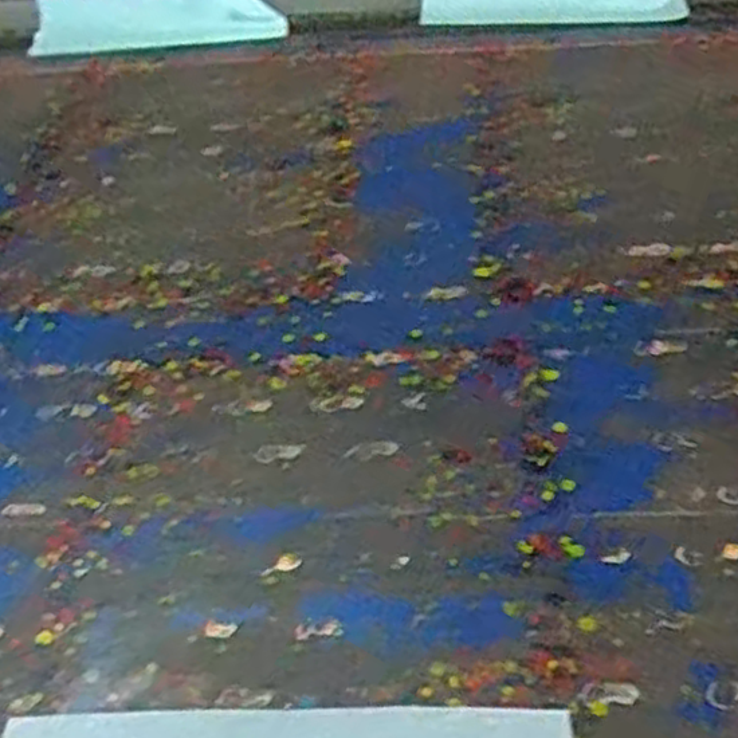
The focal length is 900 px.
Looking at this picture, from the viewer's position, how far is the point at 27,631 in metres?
0.617

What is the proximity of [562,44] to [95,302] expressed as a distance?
63.3 cm

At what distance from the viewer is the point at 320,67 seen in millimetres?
1131

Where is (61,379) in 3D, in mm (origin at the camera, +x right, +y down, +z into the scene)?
(-264, 9, 786)

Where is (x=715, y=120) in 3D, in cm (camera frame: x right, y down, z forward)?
(37.3, -26.8, 96.4)

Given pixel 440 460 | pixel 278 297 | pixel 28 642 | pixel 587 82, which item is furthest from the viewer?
pixel 587 82

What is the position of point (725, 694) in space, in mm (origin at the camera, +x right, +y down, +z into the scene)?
(219, 200, 541)

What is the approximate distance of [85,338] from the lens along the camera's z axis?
0.825 metres

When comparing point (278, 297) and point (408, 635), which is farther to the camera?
point (278, 297)

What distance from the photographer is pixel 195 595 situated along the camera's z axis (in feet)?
2.060

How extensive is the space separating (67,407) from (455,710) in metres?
0.409

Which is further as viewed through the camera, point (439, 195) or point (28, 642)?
point (439, 195)

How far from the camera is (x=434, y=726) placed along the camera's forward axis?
0.545 metres

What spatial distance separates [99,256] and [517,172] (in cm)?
42.6

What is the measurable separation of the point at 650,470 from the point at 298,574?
0.269m

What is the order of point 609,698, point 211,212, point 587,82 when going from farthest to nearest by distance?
point 587,82, point 211,212, point 609,698

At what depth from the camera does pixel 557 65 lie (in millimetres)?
1055

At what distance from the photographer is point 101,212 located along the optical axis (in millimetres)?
947

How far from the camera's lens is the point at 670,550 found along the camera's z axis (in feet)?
2.008

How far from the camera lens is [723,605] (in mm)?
580

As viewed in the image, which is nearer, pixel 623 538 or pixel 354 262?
pixel 623 538

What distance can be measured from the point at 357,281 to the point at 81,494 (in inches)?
12.26

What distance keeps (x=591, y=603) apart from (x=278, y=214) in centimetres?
50.5
